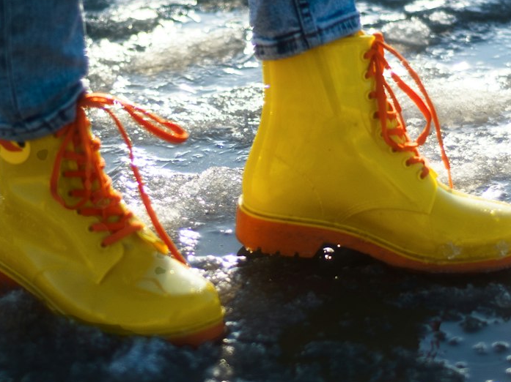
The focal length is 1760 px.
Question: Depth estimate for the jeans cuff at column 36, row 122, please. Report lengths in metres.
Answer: In camera coordinates, the jeans cuff at column 36, row 122 has a depth of 1.65 meters.

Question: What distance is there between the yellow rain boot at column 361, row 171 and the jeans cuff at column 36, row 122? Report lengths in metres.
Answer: The 3D distance between the yellow rain boot at column 361, row 171 and the jeans cuff at column 36, row 122 comes to 0.34 meters.

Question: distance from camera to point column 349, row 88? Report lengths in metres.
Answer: The estimated depth of point column 349, row 88 from the camera is 1.75 meters.

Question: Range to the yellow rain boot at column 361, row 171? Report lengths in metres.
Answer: From the lens, the yellow rain boot at column 361, row 171 is about 1.77 meters away.

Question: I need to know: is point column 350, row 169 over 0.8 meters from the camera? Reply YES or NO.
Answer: YES.

